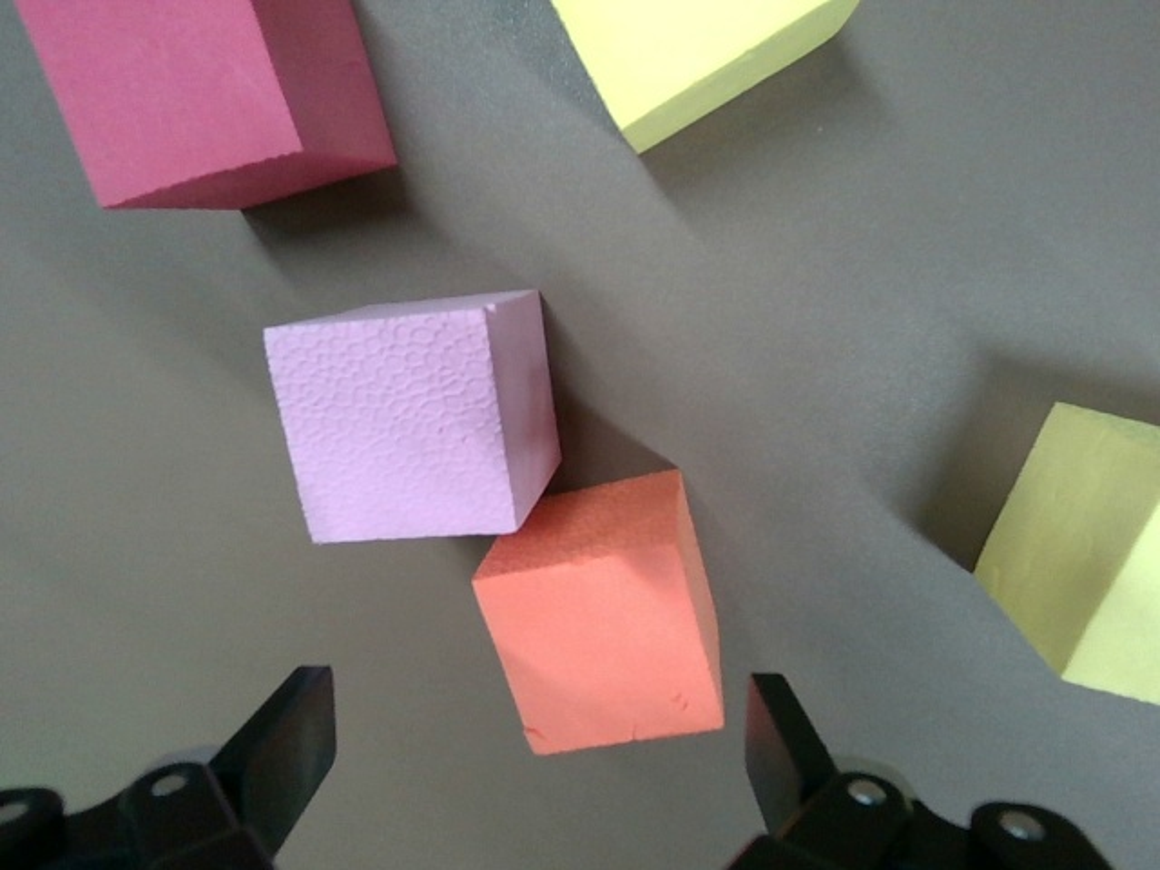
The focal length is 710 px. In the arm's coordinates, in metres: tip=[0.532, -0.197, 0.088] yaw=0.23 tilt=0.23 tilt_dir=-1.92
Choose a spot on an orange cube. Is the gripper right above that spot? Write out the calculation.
Orange cube: pixel (606, 611)
Where the gripper would land: (564, 630)
Error right in the picture: about 0.012 m
Error up in the picture: about 0.006 m
Picture right, in the arm's axes = (cos(yaw), sin(yaw)) = (cos(0.23), sin(0.23)) = (0.974, 0.228)
Picture up, in the arm's axes = (-sin(yaw), cos(yaw)) = (-0.228, 0.974)
Move = error right * picture right + error up * picture up = 0.012 * (0.974, 0.228) + 0.006 * (-0.228, 0.974) = (0.010, 0.009) m
Target = tip + move = (0.532, -0.197) + (0.010, 0.009) = (0.542, -0.188) m
Distance to move = sqrt(0.010^2 + 0.009^2) = 0.013 m
Lined up (within 0.02 m)? 0.013 < 0.02, so yes
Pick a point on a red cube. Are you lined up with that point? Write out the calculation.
Red cube: pixel (200, 93)
Where the gripper would land: (564, 630)
Error right in the picture: about -0.084 m
Error up in the picture: about 0.142 m
Picture right, in the arm's axes = (cos(yaw), sin(yaw)) = (cos(0.23), sin(0.23)) = (0.974, 0.228)
Picture up, in the arm's axes = (-sin(yaw), cos(yaw)) = (-0.228, 0.974)
Move = error right * picture right + error up * picture up = -0.084 * (0.974, 0.228) + 0.142 * (-0.228, 0.974) = (-0.114, 0.119) m
Target = tip + move = (0.532, -0.197) + (-0.114, 0.119) = (0.418, -0.078) m
Distance to move = sqrt((-0.114)^2 + 0.119^2) = 0.165 m
Lined up (within 0.02 m)? 0.165 >= 0.02, so no
